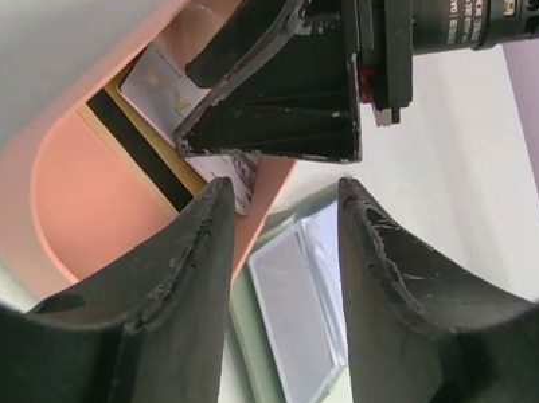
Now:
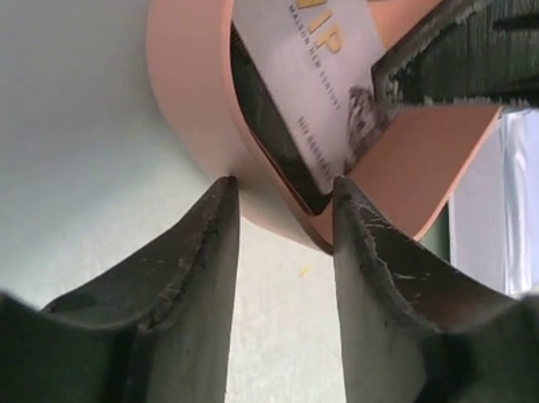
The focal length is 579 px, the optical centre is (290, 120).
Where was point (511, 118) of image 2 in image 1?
[304, 222]
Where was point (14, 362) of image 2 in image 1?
on the gripper
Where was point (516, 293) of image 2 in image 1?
[345, 362]
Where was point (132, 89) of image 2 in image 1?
out of view
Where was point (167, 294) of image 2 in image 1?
on the gripper
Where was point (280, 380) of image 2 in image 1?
out of view
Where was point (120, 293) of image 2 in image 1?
on the gripper
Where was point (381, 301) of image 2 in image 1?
on the gripper
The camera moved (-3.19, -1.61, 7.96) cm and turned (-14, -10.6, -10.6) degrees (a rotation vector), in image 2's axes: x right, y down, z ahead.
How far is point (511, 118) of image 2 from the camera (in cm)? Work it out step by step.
Same point in image 1: (304, 222)
Lens distortion: small
Corrected for the turn = (304, 222) rotated by (14, 10.6, 10.6) degrees = (406, 91)
Disparity in x = 406 - 511 = -105 px
Pixels from centre = 406 - 290 = 116 px
Depth = (focal length * move right - pixels from centre * move ahead) / disparity = (579 * (-3.19) - 116 * 7.96) / (-105) = (-1847.01 - 923.36) / (-105) = -2770.37 / (-105) = 26.4 cm
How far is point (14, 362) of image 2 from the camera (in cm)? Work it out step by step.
Same point in image 1: it moves with the camera, so can't triangulate
Estimated depth ~ 3.5 cm
